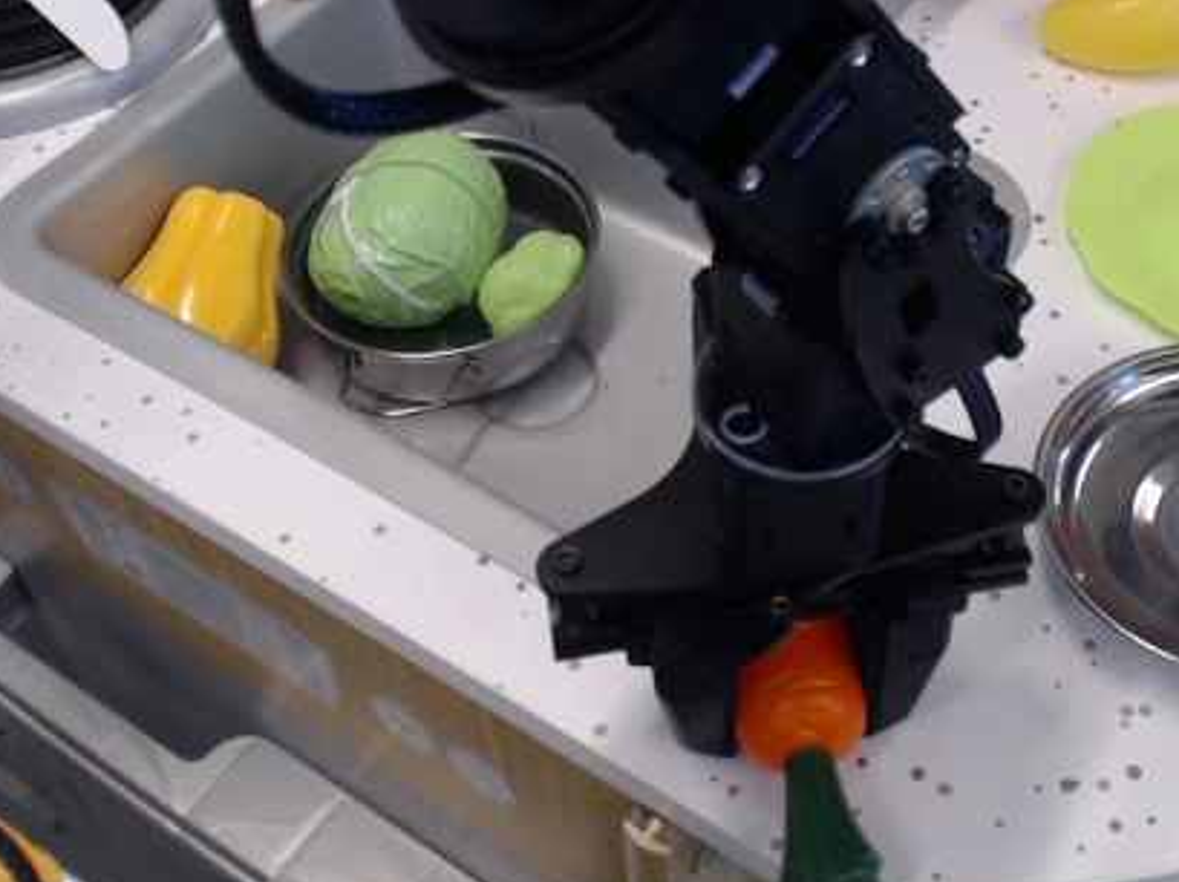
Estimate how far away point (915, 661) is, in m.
0.37
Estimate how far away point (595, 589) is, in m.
0.34
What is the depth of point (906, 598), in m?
0.36
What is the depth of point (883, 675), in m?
0.37
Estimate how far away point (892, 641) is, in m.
0.36
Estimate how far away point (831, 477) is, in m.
0.30
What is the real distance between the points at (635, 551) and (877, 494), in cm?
5.2
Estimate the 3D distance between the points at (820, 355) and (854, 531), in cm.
6.2
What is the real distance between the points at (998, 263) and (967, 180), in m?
0.04
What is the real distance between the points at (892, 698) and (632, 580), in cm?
7.4
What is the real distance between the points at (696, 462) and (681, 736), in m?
0.06
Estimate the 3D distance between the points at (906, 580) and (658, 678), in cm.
5.4
